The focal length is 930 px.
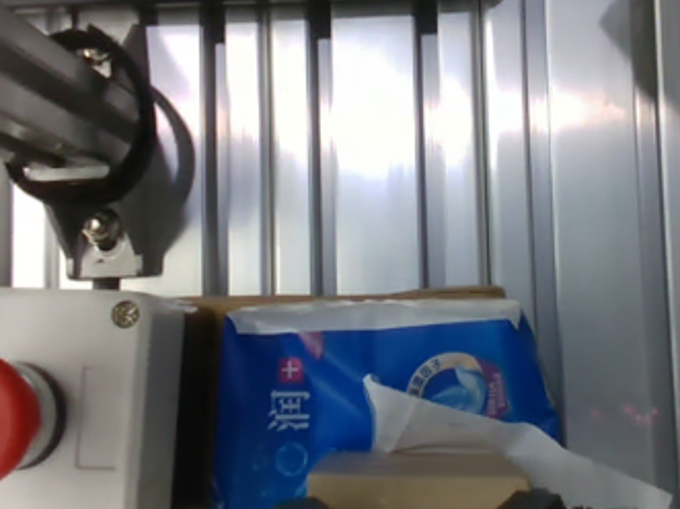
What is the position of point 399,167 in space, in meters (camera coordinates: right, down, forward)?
(0.022, -0.032, 0.339)

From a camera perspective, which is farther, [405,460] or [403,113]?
[403,113]

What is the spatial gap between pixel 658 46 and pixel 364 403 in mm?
168

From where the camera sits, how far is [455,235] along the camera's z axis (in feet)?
1.096

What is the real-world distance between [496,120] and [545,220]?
4.1 cm

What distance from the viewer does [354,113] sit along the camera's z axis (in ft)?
1.126

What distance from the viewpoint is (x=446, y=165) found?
337 mm

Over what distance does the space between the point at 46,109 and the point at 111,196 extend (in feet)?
0.192

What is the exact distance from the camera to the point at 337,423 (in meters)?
0.290

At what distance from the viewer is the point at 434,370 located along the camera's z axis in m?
0.283

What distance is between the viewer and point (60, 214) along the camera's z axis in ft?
1.110

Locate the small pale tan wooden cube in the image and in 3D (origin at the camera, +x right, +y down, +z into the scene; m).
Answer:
[411, 501], at (0.016, 0.055, 0.207)

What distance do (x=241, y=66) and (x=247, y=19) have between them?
0.060ft

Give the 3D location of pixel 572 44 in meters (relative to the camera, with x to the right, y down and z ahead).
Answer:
(0.085, -0.077, 0.334)

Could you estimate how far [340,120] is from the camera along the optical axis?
0.344m

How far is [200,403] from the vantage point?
315 millimetres

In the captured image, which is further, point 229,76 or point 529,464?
point 229,76

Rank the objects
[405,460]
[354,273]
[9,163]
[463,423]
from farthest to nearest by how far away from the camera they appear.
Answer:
1. [354,273]
2. [9,163]
3. [463,423]
4. [405,460]
